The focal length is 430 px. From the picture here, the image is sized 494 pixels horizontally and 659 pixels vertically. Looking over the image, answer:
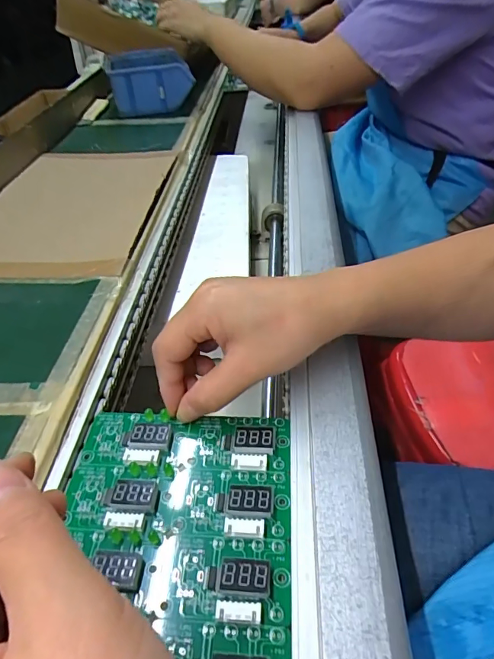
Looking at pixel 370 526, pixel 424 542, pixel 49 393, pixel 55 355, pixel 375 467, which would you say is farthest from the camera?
pixel 424 542

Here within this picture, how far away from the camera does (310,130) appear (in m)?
0.628

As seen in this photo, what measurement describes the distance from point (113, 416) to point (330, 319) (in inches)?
5.96

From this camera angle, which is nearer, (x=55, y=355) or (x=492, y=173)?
(x=55, y=355)

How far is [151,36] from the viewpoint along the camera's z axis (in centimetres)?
84.1

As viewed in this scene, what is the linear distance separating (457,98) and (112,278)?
65.2cm

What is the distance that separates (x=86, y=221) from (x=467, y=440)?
593mm

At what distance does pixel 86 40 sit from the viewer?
0.901 metres

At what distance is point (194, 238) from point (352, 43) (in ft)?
1.266

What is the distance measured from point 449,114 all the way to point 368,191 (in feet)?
0.568

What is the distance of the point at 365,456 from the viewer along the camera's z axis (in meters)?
0.235

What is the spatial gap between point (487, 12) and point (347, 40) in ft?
0.618

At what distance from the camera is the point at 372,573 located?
7.56 inches

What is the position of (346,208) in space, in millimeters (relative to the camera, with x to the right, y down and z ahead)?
(189, -229, 808)

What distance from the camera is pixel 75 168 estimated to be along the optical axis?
0.527 meters

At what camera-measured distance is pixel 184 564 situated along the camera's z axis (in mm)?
209

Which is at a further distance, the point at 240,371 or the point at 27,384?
the point at 27,384

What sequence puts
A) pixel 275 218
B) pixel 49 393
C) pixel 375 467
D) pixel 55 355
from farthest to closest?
pixel 275 218, pixel 55 355, pixel 49 393, pixel 375 467

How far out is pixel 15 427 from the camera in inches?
10.06

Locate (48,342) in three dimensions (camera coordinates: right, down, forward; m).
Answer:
(-0.146, 0.010, 0.312)

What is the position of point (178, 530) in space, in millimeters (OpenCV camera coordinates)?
(-35, 104, 221)

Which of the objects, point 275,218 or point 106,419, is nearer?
point 106,419

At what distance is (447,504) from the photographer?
378mm
